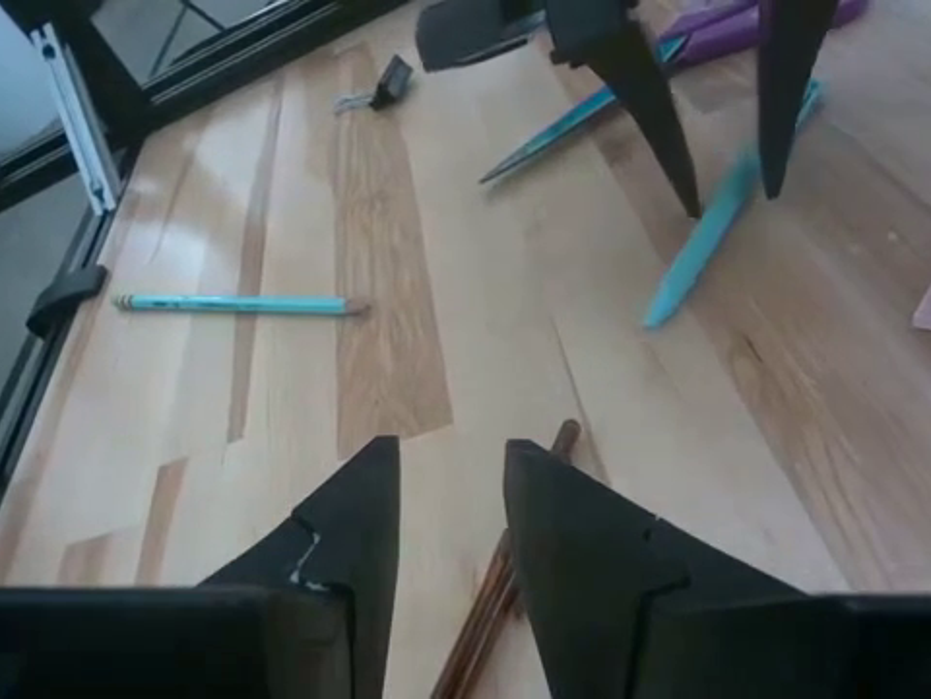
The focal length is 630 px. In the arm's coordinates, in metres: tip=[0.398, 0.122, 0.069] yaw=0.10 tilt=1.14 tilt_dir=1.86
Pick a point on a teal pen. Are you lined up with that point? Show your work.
Teal pen: pixel (743, 175)
Going straight down, the gripper lands at: (561, 625)
Offset right in the picture ≈ 0.098 m
Offset up in the picture ≈ 0.149 m
Picture right, in the arm's axes = (cos(yaw), sin(yaw)) = (cos(0.10), sin(0.10)) = (0.995, 0.100)
Picture up, in the arm's axes = (-sin(yaw), cos(yaw)) = (-0.100, 0.995)
Move = offset right × picture right + offset up × picture up = 0.098 × (0.995, 0.100) + 0.149 × (-0.100, 0.995) = (0.083, 0.158) m
New position = tip + move = (0.398, 0.122) + (0.083, 0.158) = (0.481, 0.280) m
Distance to move = √(0.083² + 0.158²) = 0.178 m
Lined up (within 0.02 m)? 0.178 ≥ 0.02, so no
